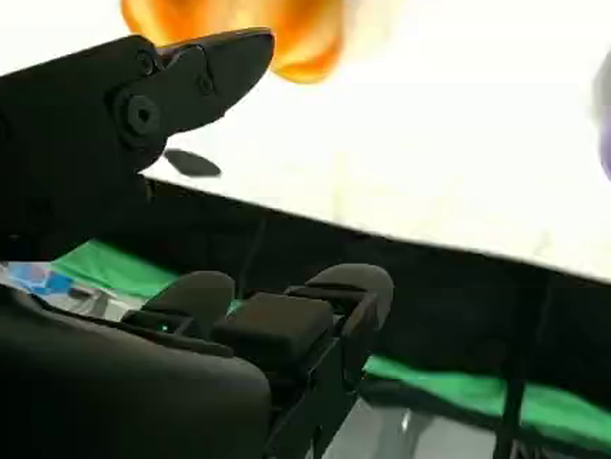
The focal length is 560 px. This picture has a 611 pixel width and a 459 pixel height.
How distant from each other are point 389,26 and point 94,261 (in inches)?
24.36

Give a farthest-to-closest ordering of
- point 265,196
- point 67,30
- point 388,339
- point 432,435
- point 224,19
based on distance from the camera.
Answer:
point 432,435 → point 388,339 → point 265,196 → point 67,30 → point 224,19

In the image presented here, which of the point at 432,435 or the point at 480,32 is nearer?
the point at 480,32

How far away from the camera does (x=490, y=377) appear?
0.78 m

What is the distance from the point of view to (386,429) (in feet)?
4.26

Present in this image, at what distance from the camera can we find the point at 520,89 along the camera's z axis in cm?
27.3

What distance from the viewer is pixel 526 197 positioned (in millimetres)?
377

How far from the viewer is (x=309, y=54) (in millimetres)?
254

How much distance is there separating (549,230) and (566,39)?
8.19 inches

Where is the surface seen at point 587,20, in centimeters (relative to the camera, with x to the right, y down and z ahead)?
(11.0, -8.1, 22.3)

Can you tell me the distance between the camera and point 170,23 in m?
0.24

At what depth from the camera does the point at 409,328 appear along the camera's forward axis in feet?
2.55

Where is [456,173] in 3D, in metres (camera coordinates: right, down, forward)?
(0.098, -0.036, 0.369)

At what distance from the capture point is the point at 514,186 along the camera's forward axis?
0.37m

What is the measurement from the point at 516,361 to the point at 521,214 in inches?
17.21

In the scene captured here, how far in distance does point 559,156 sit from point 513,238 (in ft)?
0.44

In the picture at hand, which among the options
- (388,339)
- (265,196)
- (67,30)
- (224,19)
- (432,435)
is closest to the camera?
(224,19)

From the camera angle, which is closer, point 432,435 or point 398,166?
point 398,166

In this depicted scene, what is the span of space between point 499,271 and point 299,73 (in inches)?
24.72

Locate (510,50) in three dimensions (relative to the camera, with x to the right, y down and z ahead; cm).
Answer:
(8.9, -7.8, 25.0)

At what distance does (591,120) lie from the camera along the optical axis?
0.930ft

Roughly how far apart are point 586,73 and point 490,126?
0.06 metres

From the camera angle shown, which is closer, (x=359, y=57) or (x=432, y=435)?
(x=359, y=57)
